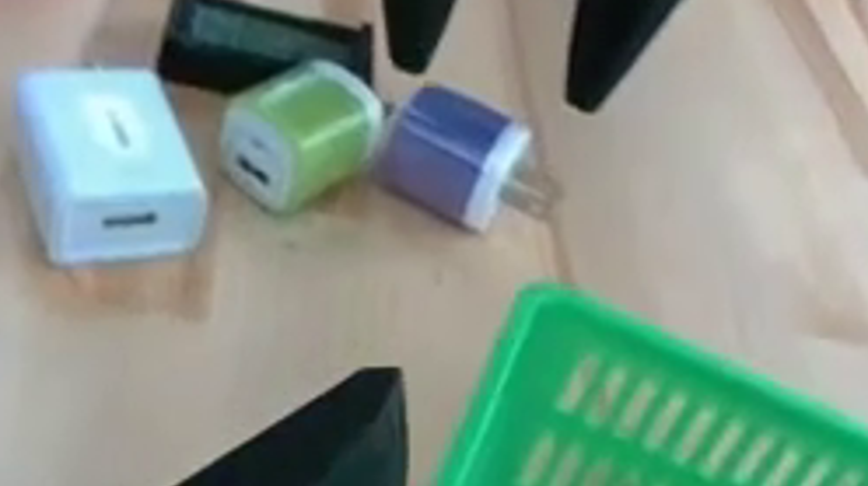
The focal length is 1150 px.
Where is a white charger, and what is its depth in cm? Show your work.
Position in the image: (110, 176)
Opposite edges: (22, 167), (194, 167)
Size in the image = 194 - 22 = 172 px
Physical size ≈ 3.9 cm
Distance from the camera = focal length · physical size / size in the image = 1150 · 3.9 / 172 = 26.1 cm
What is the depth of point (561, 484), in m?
0.260
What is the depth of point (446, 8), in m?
0.283
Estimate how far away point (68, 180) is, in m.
0.262
